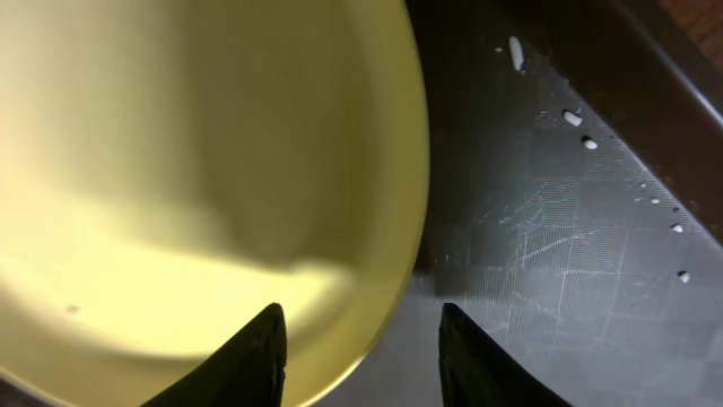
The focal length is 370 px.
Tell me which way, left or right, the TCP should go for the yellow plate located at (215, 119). Left!
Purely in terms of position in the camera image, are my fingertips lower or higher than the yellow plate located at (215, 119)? The fingertips are lower in the camera image.
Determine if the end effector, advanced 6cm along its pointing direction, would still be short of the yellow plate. No
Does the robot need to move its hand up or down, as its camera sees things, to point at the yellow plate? Shift up, then it points at the yellow plate.
